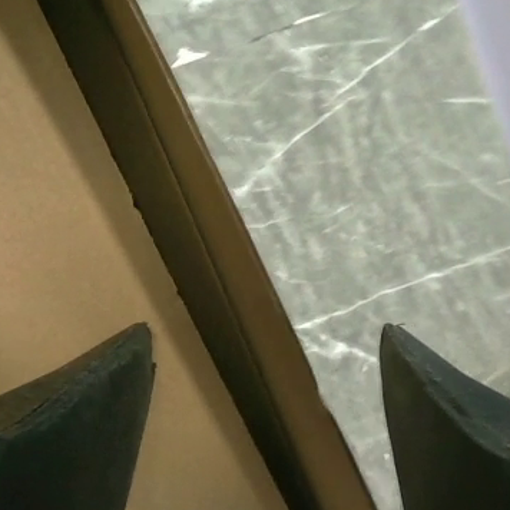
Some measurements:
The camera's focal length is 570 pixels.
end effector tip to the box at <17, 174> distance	2.9 inches
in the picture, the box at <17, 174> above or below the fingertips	above
